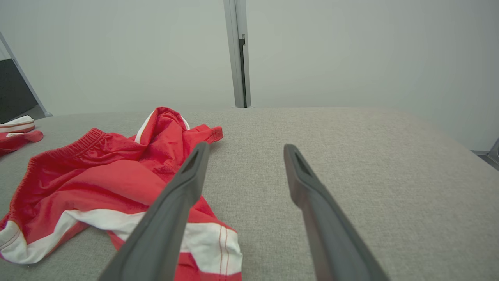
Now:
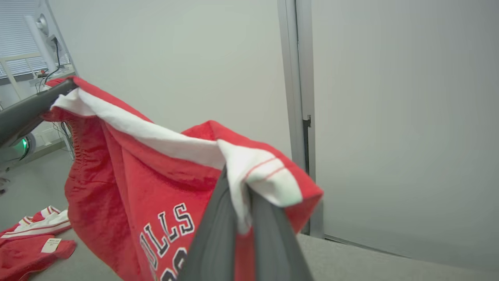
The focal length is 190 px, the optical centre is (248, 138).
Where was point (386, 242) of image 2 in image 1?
hidden
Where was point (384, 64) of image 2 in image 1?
out of view
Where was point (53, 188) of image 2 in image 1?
out of view
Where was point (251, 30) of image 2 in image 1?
out of view
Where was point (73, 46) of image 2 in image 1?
out of view
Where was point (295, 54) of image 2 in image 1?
out of view
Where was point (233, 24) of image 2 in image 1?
out of view
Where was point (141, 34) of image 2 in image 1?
out of view
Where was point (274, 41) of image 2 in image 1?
out of view
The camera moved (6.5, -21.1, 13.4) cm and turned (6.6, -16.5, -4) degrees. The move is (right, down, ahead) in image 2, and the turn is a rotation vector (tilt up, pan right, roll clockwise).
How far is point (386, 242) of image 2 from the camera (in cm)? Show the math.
In image 1: hidden, so can't triangulate
Depth by eye ≈ 55.5 cm
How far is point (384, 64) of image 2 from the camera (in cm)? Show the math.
In image 1: out of view, so can't triangulate
Depth by eye ≈ 38.0 cm
